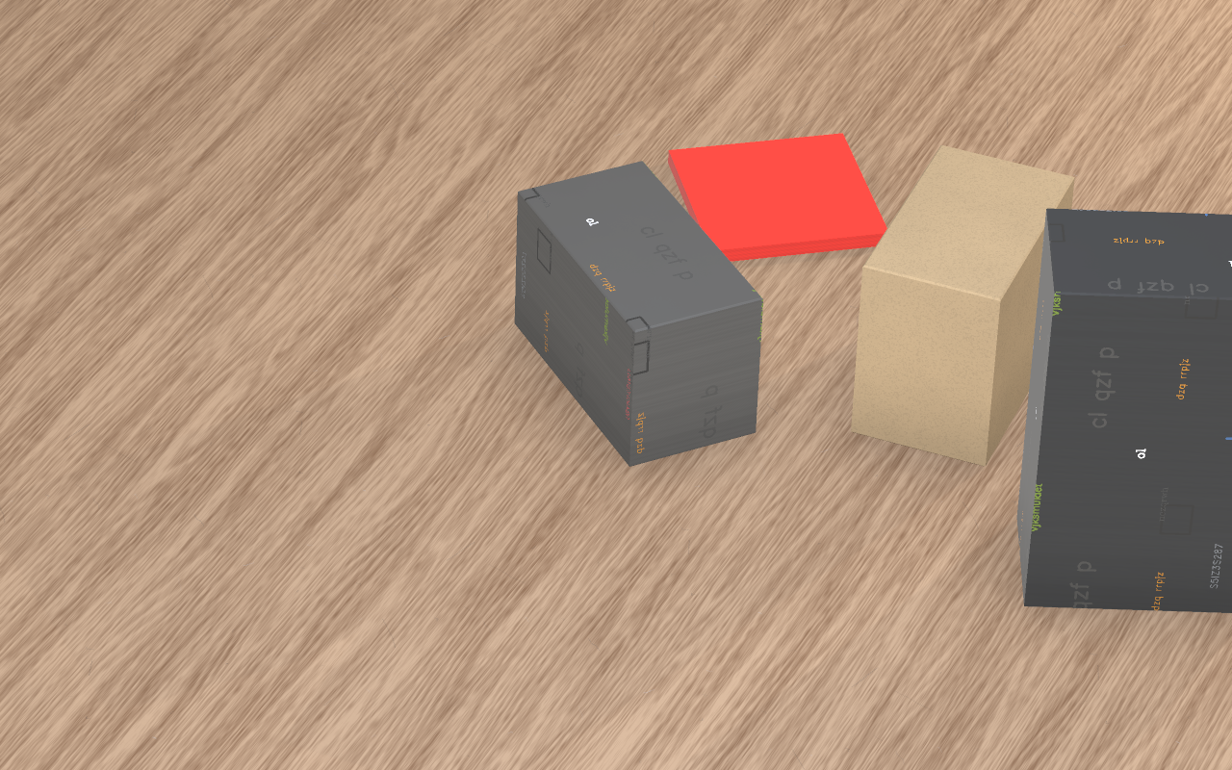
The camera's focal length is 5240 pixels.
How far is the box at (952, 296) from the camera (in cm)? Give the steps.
Physical size ≈ 14.2 cm
Edges: (917, 448), (986, 156)
Apparent size = sqrt((986 - 917)^2 + (448 - 156)^2) = 300 px
Depth = focal length * physical size / apparent size = 5240 * 14.2 / 300 = 248.0 cm
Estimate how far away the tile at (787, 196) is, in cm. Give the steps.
Physical size ≈ 9.1 cm
Edges: (686, 207), (868, 188)
Apparent size = sqrt((868 - 686)^2 + (207 - 188)^2) = 183 px
Depth = focal length * physical size / apparent size = 5240 * 9.1 / 183 = 260.6 cm
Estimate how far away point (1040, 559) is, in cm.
230.3
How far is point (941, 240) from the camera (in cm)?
238.4
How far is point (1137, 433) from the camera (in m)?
2.262
